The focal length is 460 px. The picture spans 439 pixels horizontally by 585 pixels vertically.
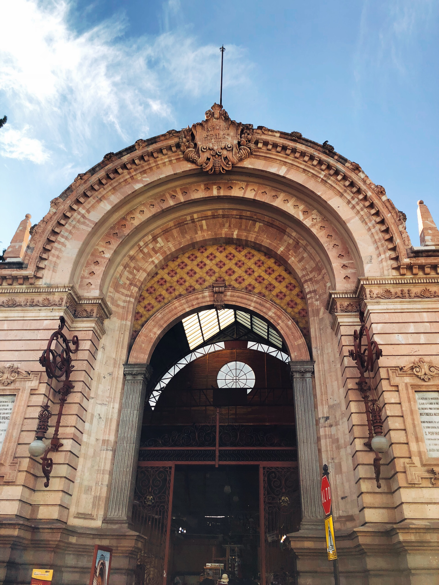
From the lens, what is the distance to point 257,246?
19672 mm

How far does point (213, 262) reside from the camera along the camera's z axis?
19.8 metres

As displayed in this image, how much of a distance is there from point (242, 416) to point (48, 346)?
2112 centimetres

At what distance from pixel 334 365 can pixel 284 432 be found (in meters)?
17.6

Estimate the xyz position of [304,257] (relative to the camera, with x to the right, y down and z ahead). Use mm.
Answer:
(3413, -1423, 18672)

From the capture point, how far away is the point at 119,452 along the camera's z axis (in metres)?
15.5

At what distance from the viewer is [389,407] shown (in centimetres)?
1291

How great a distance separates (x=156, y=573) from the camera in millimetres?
15492

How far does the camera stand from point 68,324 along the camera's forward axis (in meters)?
16.0

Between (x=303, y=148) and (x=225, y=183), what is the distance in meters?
3.43

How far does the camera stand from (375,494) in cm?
1248

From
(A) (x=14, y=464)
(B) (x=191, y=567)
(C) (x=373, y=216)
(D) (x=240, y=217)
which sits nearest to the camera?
(A) (x=14, y=464)

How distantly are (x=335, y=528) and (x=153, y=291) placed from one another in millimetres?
10851

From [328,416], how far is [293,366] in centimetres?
210

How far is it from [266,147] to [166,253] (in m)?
5.92

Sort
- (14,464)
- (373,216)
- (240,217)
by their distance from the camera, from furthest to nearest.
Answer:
(240,217), (373,216), (14,464)

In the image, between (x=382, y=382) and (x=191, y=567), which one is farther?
(x=191, y=567)

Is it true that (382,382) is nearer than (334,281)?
Yes

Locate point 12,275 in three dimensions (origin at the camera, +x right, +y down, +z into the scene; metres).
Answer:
(-7.21, -0.60, 16.16)

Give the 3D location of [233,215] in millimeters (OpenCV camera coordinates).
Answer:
(589, -3277, 19734)

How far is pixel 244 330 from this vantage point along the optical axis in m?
33.1

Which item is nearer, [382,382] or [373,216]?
[382,382]

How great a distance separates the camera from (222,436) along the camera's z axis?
63.5 ft
